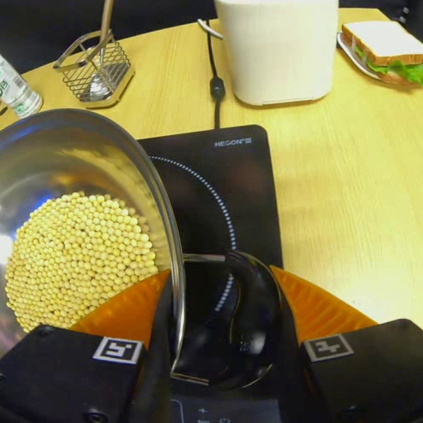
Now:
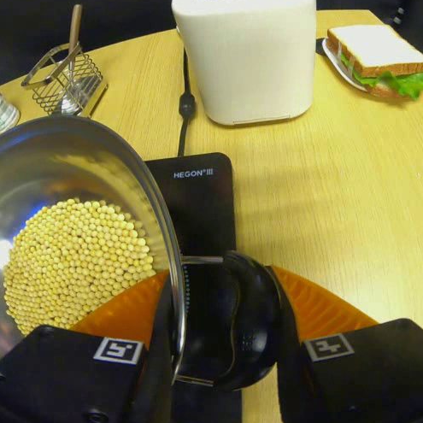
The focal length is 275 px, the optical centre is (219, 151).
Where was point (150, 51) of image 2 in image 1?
[174, 42]
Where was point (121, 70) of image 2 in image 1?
[147, 59]
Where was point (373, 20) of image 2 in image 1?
[381, 17]
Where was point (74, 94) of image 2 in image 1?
[105, 79]
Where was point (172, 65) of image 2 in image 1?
[197, 54]
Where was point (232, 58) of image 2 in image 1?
[265, 43]
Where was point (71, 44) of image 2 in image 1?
[102, 32]
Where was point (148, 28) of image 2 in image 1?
[170, 21]
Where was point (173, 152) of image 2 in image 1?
[209, 126]
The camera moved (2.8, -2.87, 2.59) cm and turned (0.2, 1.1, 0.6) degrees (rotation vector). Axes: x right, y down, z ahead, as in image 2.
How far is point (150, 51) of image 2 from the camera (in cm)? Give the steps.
Match in image 1: (174, 42)
Lens distortion: too large to triangulate
Depth ≈ 46.7 cm
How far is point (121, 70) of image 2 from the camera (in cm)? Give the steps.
Match in image 1: (147, 59)
Lens distortion: too large to triangulate
Depth ≈ 45.0 cm
